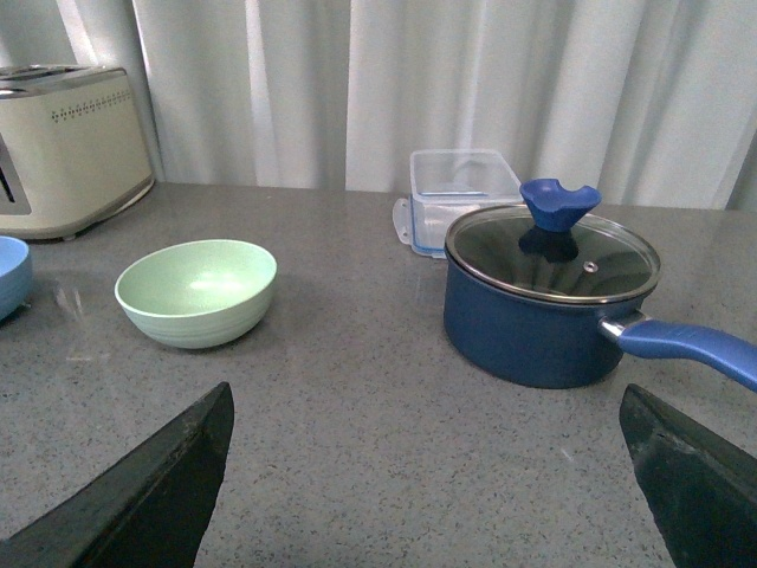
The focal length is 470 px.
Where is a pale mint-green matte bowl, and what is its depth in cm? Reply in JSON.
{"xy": [195, 295], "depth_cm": 46.4}
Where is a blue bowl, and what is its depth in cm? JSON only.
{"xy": [14, 251], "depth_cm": 45.7}
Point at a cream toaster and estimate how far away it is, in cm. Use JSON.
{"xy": [75, 160], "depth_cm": 58.0}
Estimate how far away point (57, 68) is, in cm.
67.8
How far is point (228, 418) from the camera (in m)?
0.098
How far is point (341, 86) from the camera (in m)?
0.705
